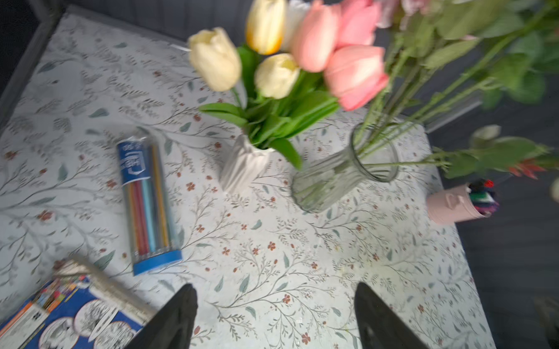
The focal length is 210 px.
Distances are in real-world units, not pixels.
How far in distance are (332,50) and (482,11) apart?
7.06 inches

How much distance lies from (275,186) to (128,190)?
27.7 centimetres

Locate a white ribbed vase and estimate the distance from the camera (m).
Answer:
(246, 165), 0.313 m

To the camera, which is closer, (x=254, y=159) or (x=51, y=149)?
(x=254, y=159)

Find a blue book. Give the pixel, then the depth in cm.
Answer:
(54, 324), 25.3 cm

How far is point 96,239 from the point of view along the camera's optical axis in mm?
320

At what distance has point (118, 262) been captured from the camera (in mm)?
321

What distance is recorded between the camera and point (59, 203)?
316 mm

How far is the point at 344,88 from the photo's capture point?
0.556ft

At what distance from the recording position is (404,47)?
26.7 centimetres

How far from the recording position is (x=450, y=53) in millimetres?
245

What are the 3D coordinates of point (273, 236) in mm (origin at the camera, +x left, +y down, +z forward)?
(13, 121, 439)

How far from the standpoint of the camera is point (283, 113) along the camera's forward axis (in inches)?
8.99

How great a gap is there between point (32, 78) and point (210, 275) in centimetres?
45.4

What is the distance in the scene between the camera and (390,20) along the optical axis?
10.47 inches

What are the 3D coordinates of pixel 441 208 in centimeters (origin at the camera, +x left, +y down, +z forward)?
(-47.9, 9.4, 63.7)

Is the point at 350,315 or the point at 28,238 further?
the point at 350,315

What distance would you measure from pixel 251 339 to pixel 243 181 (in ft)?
0.832
